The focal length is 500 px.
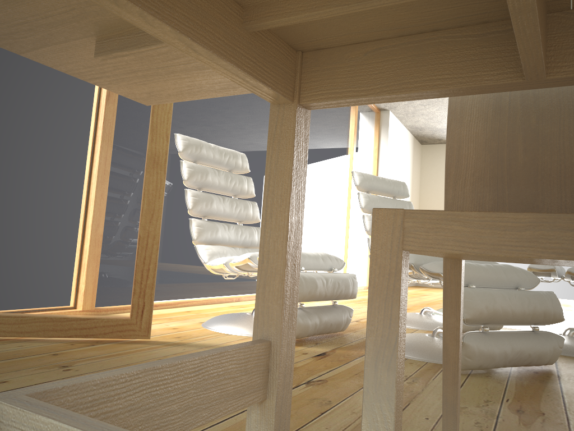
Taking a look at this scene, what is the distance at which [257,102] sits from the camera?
395cm

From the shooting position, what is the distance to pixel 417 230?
59 centimetres

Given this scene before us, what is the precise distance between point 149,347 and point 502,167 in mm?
1409

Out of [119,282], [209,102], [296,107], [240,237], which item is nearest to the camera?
[296,107]

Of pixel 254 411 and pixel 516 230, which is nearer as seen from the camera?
pixel 516 230

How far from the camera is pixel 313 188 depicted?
4.95m

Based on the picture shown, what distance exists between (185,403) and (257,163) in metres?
3.39

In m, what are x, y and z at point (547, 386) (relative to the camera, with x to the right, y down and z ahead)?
(0.87, 0.62, 1.65)

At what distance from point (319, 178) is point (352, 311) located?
2736 millimetres

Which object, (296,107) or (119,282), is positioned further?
(119,282)

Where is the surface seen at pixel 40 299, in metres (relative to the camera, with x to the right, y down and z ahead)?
(-0.90, 0.36, 1.81)

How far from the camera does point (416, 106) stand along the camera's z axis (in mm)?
6611

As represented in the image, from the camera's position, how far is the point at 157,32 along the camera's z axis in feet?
1.97

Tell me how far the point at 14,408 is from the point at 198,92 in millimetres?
818

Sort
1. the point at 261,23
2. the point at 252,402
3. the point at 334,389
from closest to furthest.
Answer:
the point at 261,23 < the point at 252,402 < the point at 334,389

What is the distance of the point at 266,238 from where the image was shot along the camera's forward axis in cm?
83

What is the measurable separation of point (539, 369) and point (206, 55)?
1.87 m

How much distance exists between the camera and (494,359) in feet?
5.73

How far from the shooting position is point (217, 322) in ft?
7.72

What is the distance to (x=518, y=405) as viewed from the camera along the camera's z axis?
1.39 meters

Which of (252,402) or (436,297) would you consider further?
(436,297)

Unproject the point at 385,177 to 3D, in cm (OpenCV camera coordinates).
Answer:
(135, -32, 677)

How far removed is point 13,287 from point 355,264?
472cm
